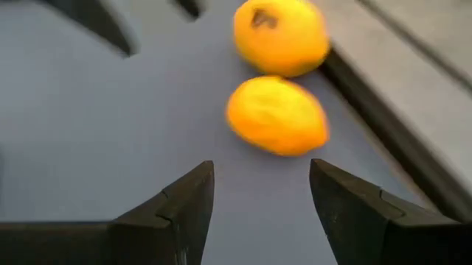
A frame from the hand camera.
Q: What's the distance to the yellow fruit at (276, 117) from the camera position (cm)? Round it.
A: Maybe 16 cm.
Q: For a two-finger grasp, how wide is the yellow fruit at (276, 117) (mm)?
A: 52 mm or so.
